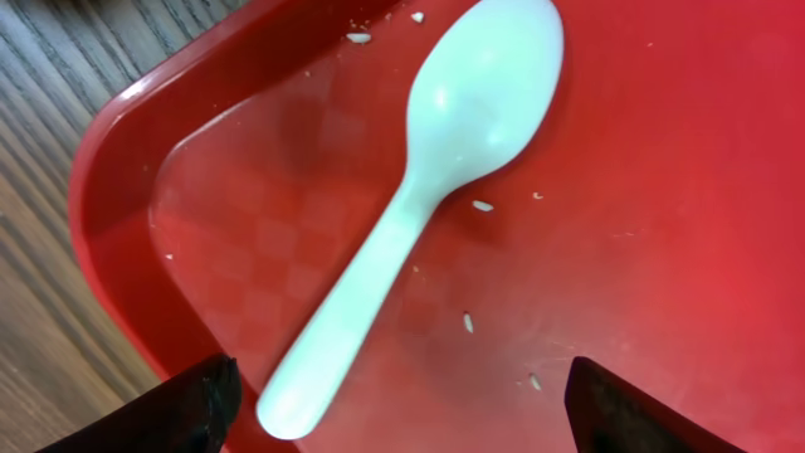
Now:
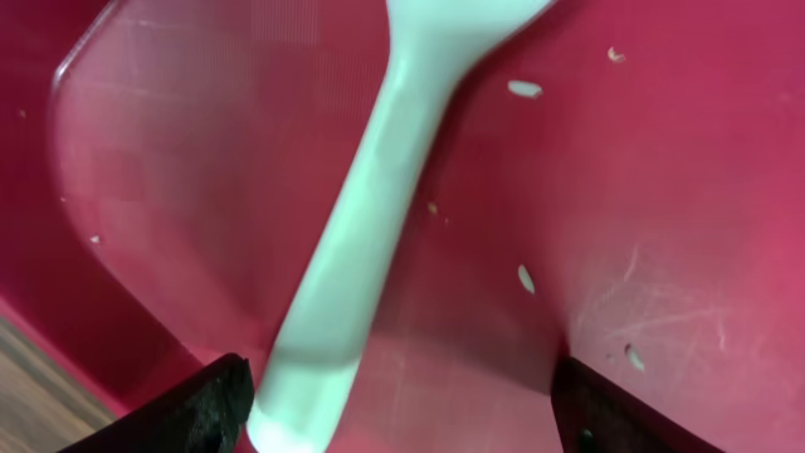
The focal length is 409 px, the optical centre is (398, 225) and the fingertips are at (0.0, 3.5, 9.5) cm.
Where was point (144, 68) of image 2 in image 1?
[235, 152]
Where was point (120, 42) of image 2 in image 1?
[223, 134]
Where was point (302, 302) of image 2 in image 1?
[317, 322]
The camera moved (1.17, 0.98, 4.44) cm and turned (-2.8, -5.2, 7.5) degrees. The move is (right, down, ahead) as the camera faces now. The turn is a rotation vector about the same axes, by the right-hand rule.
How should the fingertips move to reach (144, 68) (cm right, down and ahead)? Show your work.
Match in image 1: (235, 152)
Lens distortion: small
Corrected for the turn = (235, 152) rotated by (2.8, 5.2, -7.5) degrees = (266, 153)
Parallax in x = 266 − 144 = 122 px
Pixels from centre = 266 − 398 = -132 px
Depth = (focal length × move right − pixels from centre × move ahead) / parallax = (409 × 1.17 − (-132) × 4.44) / 122 = (478.53 − (-586.08)) / 122 = 1064.61 / 122 = 8.7 cm
Right of the camera = (x − centre x) × depth / focal length = (144 − 398) × 8.7 / 409 = -5.4 cm
Down from the camera = (y − centre y) × depth / focal length = (68 − 225) × 8.7 / 409 = -3.3 cm
Offset = (right, down, depth) − fingertips = (-5.4, -3.3, 8.7) − (0.0, 3.5, 9.5) = (-5.4, -6.8, -0.8) cm
Between the fingers? no
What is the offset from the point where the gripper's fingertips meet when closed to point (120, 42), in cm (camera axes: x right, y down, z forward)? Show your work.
Match in image 1: (223, 134)
Lens distortion: small
Corrected for the turn = (223, 134) rotated by (2.8, 5.2, -7.5) degrees = (252, 137)
Parallax in x = 252 − 120 = 132 px
Pixels from centre = 252 − 398 = -146 px
Depth = (focal length × move right − pixels from centre × move ahead) / parallax = (409 × 1.17 − (-146) × 4.44) / 132 = (478.53 − (-648.24)) / 132 = 1126.77 / 132 = 8.5 cm
Right of the camera = (x − centre x) × depth / focal length = (120 − 398) × 8.5 / 409 = -5.8 cm
Down from the camera = (y − centre y) × depth / focal length = (42 − 225) × 8.5 / 409 = -3.8 cm
Offset = (right, down, depth) − fingertips = (-5.8, -3.8, 8.5) − (0.0, 3.5, 9.5) = (-5.8, -7.3, -1.0) cm
Between the fingers? no
